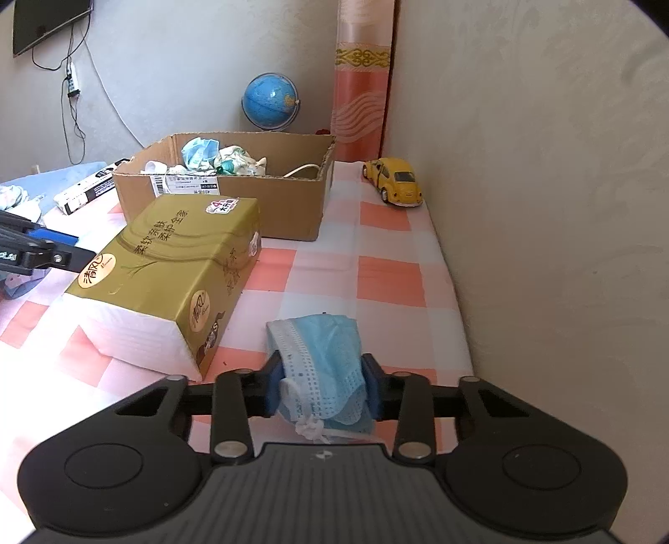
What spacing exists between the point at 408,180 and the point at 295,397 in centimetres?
31.4

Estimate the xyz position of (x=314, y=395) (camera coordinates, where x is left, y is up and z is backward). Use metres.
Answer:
(0.004, -0.041, -0.114)

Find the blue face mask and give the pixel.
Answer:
[322,360]

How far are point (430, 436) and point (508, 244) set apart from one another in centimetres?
16.4

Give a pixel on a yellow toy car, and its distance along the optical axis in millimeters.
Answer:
(395, 187), 348 millimeters

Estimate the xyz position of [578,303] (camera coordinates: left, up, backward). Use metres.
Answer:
(-0.115, -0.007, -0.107)

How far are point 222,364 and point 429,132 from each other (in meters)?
0.376

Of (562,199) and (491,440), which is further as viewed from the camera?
(562,199)

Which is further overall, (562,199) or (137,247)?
(137,247)

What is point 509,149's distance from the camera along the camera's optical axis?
0.561 feet

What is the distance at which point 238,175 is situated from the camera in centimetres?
25.1

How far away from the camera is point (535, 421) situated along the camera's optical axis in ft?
0.192

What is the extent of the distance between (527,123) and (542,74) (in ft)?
0.119

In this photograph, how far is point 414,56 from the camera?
1.451 ft

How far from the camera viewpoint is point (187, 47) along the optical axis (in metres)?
0.903

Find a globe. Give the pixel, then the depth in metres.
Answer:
[270, 103], 0.917 metres

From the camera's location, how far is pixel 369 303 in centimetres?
23.5

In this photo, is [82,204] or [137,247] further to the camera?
[82,204]

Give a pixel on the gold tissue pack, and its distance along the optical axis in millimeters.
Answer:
[167,272], 161 millimeters

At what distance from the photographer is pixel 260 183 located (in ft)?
0.831

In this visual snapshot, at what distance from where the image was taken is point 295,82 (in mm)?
1029
